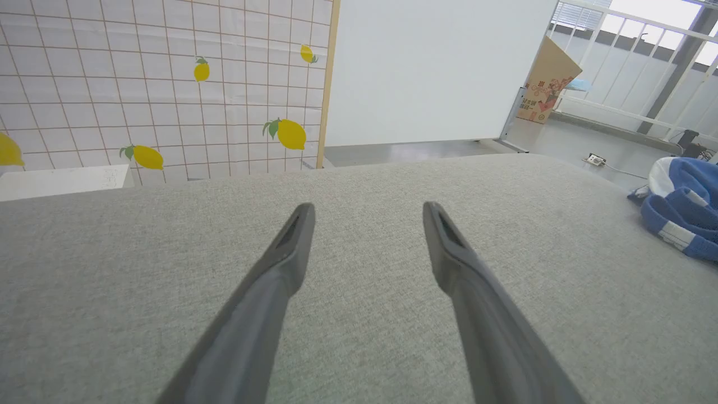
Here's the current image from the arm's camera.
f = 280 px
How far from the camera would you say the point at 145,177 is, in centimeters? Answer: 64 cm.
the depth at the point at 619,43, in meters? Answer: 2.25 m.
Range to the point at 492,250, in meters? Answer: 0.21 m.
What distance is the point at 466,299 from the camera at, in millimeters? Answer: 71 mm.
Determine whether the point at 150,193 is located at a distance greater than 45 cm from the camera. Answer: No.
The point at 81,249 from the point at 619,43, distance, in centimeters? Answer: 349 cm.
